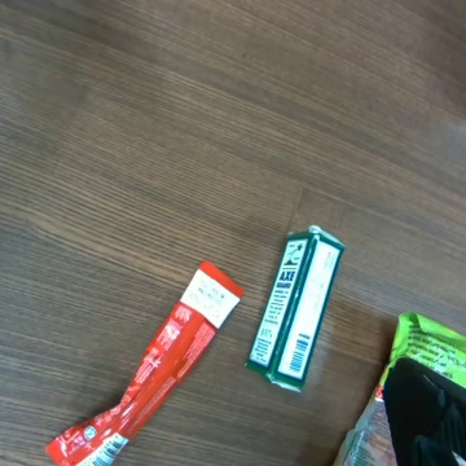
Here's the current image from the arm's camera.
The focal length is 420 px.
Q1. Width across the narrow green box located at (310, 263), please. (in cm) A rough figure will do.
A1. I'd say 4 cm.

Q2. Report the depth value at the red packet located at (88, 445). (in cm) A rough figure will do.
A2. I'd estimate 24 cm.

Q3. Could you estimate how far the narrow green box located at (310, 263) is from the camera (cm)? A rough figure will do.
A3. The camera is 26 cm from the narrow green box located at (310, 263).

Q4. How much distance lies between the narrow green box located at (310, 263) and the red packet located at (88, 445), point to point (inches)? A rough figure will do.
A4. Approximately 7 in.

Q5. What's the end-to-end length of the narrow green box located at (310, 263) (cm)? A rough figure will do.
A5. 10 cm end to end.

